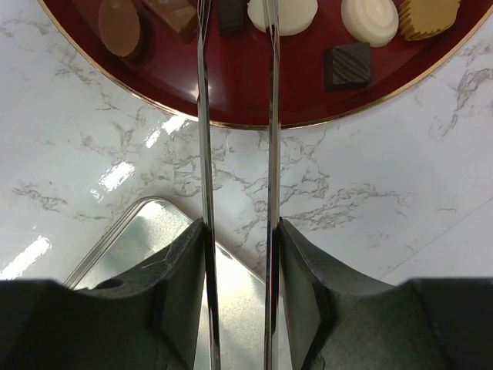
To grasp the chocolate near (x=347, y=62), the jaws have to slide right.
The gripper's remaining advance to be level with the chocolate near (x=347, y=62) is 8.8 cm.
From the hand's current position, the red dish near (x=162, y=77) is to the left.
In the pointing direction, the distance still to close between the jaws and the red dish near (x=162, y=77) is 9.8 cm.
